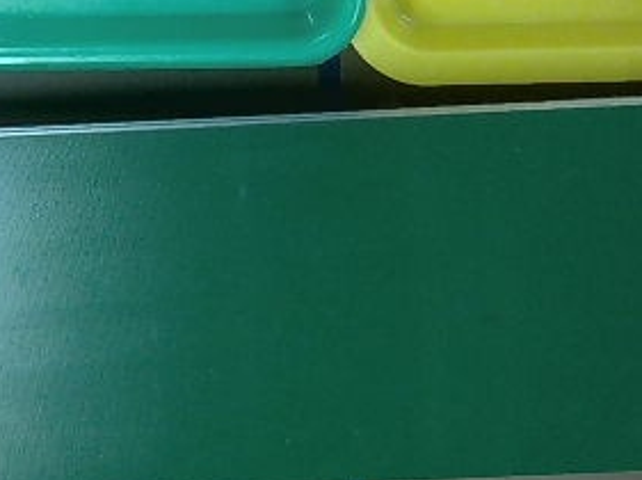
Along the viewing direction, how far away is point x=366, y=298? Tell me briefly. The photo places point x=366, y=298 at a depth of 41.8 centimeters.
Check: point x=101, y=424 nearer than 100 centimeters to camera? yep
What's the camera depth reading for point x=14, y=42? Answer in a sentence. Seen from the camera, point x=14, y=42 lies at a depth of 43.8 centimeters.
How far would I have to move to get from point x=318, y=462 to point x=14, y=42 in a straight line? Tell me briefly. The distance of point x=318, y=462 from point x=14, y=42 is about 21.4 centimeters.
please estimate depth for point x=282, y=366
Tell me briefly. Along the camera's viewing axis, point x=282, y=366 is 42.3 centimeters out.
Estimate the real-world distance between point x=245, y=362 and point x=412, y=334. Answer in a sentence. A string stretched from point x=245, y=362 to point x=412, y=334 would measure 6.7 centimeters.
